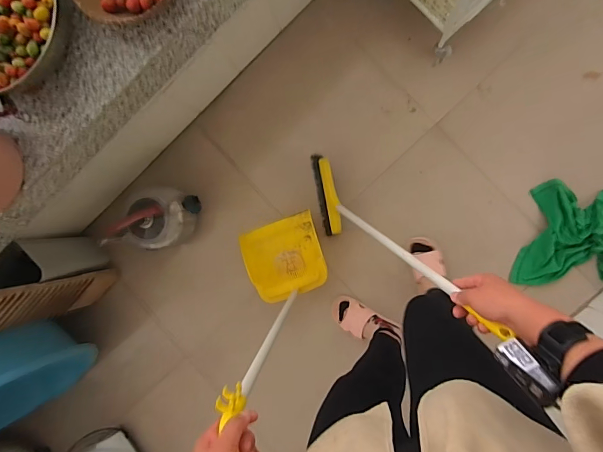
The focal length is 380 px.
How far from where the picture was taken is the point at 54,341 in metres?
1.279

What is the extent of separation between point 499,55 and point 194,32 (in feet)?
3.227

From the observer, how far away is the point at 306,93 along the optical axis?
132.8cm

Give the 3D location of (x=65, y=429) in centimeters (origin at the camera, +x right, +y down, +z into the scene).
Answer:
(-82.8, 71.4, 139.5)

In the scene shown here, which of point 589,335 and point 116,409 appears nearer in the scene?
point 589,335

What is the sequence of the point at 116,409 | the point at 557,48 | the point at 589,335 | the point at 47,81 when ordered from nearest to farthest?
the point at 589,335
the point at 47,81
the point at 557,48
the point at 116,409

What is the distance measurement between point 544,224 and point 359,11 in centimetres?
94.1

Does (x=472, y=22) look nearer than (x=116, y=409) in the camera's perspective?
Yes

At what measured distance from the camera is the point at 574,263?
46.20 inches

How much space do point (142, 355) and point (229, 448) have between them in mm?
1184

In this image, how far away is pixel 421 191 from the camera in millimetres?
1271

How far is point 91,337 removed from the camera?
4.558 ft

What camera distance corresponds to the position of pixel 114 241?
4.229 feet

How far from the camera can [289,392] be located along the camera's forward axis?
1170 mm

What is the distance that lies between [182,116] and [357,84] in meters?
0.630

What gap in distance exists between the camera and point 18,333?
45.54 inches

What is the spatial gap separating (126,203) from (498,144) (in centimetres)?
133.5

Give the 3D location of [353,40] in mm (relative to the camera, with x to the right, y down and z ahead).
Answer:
(179, -632, 1245)

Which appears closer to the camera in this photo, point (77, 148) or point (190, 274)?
point (77, 148)

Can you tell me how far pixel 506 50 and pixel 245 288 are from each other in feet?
4.084

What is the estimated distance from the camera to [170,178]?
139.5cm

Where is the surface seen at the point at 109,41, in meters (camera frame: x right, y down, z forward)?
(-0.390, -0.377, 0.764)

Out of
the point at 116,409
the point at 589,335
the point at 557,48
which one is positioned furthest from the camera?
the point at 116,409
